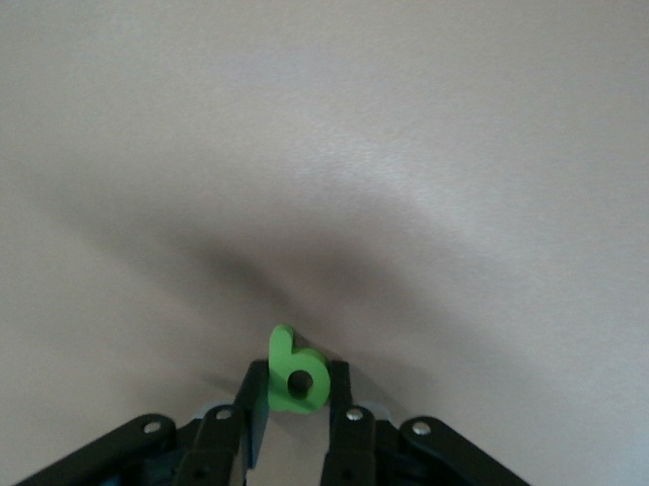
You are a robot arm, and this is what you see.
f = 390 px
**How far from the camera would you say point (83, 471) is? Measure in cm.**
~9.1 cm

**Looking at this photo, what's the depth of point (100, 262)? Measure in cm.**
~15.9 cm

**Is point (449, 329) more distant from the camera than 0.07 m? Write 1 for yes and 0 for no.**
1

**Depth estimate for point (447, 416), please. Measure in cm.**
~15.9 cm

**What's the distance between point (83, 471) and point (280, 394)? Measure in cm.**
~7.2 cm

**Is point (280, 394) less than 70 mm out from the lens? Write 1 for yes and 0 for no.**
0

